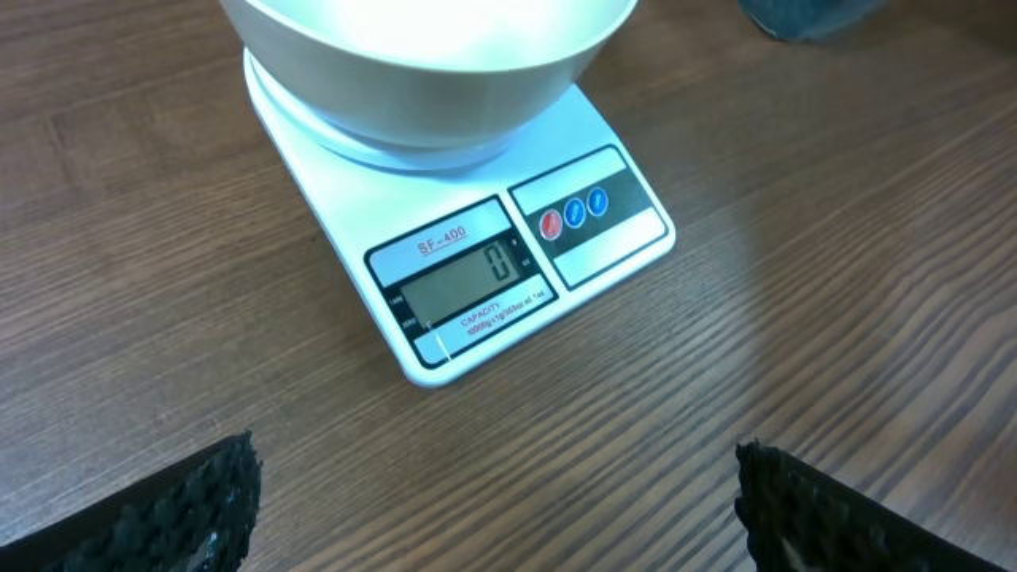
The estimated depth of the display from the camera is 22.4 cm.
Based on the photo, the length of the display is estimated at 5.1 cm.
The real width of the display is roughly 1.9 cm.
